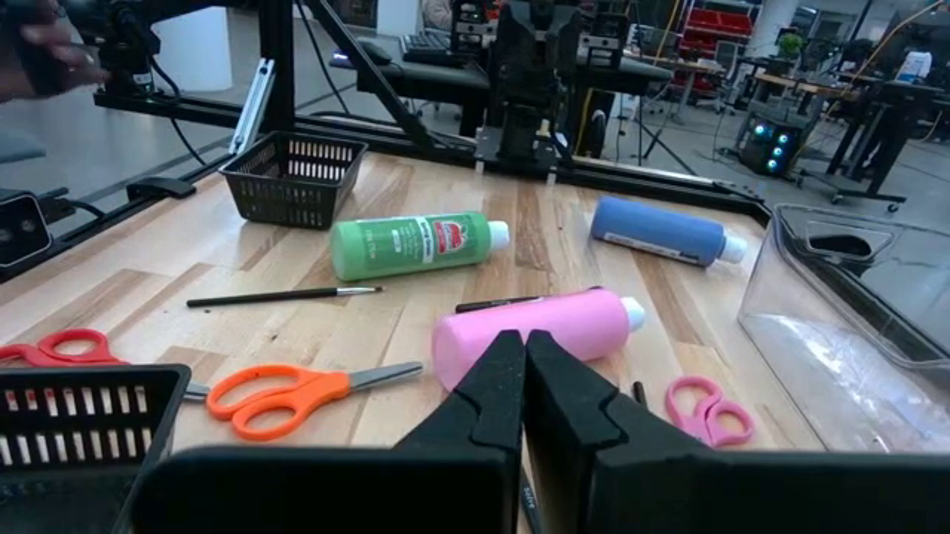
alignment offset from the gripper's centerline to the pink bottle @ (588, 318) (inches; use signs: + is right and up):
2.6, -3.7
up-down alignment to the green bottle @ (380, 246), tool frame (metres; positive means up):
-0.065
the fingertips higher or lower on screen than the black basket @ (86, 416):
higher
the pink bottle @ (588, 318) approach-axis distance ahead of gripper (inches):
8.0
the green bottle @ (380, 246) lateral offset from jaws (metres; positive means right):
-0.087
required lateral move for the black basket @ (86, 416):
left
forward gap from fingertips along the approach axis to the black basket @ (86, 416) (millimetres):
86
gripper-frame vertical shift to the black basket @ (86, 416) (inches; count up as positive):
-3.4
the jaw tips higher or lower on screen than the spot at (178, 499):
higher
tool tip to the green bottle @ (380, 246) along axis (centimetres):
27.5
